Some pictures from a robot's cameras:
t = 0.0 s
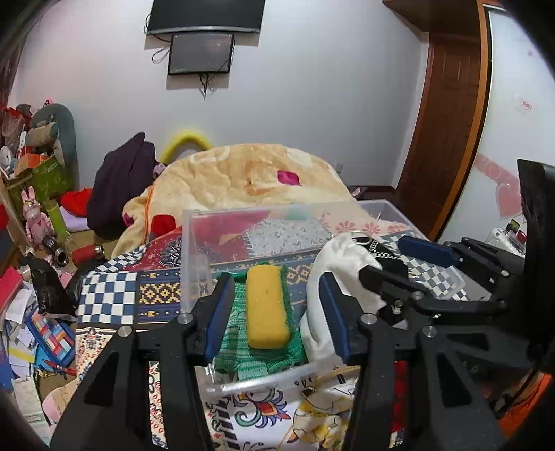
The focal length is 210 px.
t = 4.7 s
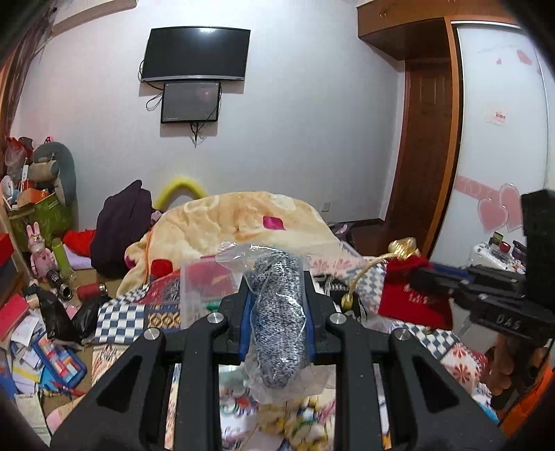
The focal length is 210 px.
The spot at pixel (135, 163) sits 123.8 cm from the camera.
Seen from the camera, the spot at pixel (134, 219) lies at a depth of 69.6 cm.
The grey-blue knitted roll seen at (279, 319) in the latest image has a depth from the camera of 9.0 cm.
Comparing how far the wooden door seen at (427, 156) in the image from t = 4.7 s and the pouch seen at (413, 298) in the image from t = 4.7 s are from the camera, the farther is the wooden door.
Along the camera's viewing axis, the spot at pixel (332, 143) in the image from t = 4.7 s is 178.5 cm out.
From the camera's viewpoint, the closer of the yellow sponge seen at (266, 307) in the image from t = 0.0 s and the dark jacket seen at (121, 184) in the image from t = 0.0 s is the yellow sponge.
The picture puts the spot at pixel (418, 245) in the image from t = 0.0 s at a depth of 15.1 cm.
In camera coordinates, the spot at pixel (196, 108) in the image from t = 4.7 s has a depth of 120.1 cm.
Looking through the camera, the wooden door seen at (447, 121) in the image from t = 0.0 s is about 137.4 cm away.
